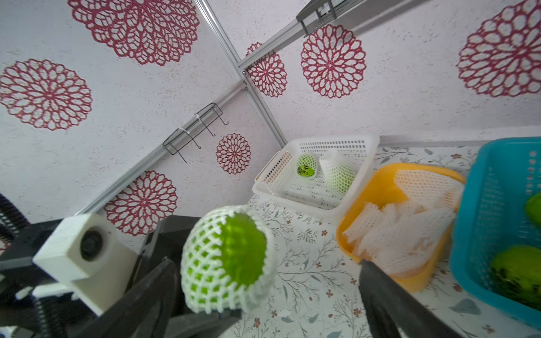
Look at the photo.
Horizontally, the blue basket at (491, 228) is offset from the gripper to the right.
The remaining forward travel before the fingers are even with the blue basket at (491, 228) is 15.8 cm.
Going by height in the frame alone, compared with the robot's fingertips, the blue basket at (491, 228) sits higher.
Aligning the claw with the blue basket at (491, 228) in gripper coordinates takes 33.9 cm to the right and 12.1 cm down.
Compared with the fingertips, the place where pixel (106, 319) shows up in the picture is lower.
